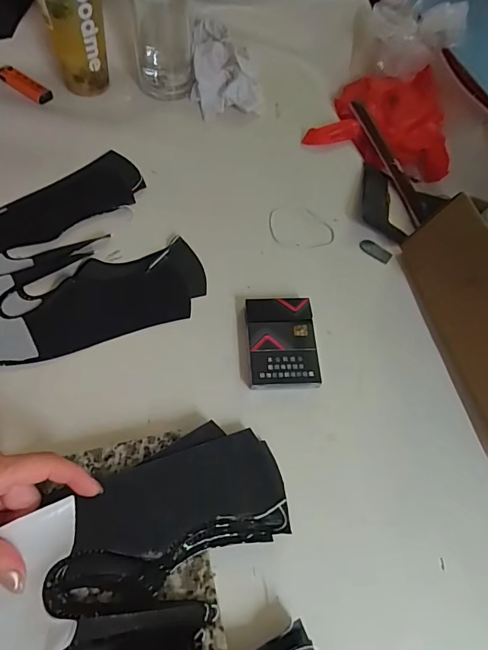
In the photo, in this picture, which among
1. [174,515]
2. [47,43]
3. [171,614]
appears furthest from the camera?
[47,43]

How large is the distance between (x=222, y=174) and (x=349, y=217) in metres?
0.17

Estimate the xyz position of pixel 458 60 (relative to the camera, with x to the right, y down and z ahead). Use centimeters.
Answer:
(30.3, -37.4, 60.3)

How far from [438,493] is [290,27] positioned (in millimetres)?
653

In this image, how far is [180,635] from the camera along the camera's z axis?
0.28 meters

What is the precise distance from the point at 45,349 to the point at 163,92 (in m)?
0.40

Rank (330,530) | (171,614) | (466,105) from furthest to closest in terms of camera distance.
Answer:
(466,105)
(330,530)
(171,614)

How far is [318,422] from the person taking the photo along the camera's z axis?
391mm

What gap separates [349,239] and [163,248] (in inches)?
8.45

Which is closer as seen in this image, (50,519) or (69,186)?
(50,519)

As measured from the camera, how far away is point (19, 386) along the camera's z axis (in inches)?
15.19

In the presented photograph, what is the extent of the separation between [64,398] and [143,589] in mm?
173

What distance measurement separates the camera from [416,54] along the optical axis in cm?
61.7

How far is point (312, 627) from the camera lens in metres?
0.32

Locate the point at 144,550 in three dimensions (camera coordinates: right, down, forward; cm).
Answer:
(-7.0, 15.9, 30.0)

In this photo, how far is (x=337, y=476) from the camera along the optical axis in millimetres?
375

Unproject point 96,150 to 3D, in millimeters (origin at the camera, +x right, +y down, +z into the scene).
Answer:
(-180, -214, 522)

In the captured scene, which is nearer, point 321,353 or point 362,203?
point 321,353

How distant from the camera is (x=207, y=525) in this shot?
12.57 inches

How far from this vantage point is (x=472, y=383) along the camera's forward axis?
427 millimetres

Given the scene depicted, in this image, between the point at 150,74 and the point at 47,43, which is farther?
the point at 150,74

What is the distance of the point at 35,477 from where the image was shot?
284mm

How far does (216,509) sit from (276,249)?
278 millimetres
